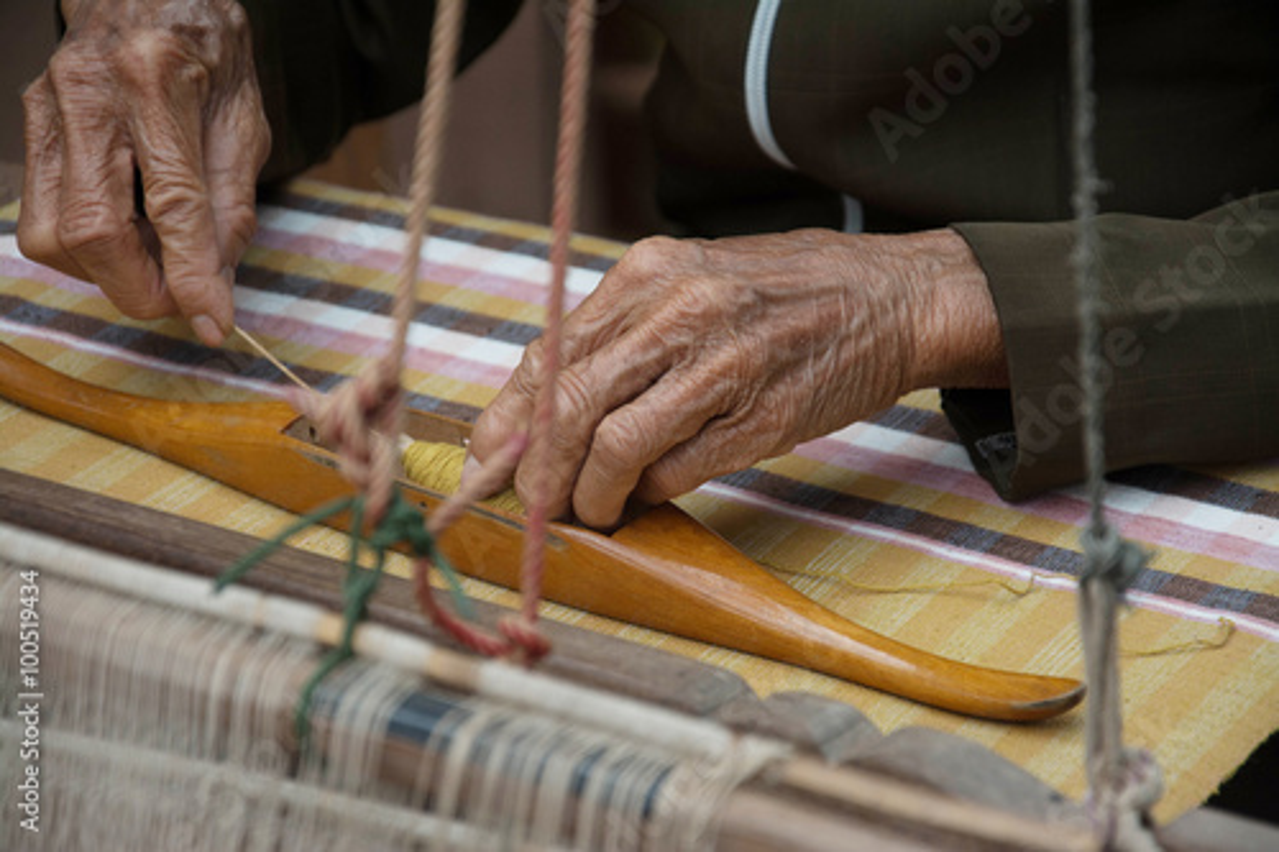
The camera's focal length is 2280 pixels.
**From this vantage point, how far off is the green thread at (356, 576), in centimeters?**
Estimated at 51.3 centimeters.

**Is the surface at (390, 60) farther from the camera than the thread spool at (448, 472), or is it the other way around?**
I think the surface at (390, 60).

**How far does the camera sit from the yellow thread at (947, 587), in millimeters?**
Depth: 695 millimeters.

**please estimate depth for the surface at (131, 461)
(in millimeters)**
About 764 millimeters from the camera.

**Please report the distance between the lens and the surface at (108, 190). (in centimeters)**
Close to 79.0 centimeters.

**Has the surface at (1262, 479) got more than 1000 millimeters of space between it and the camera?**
No.

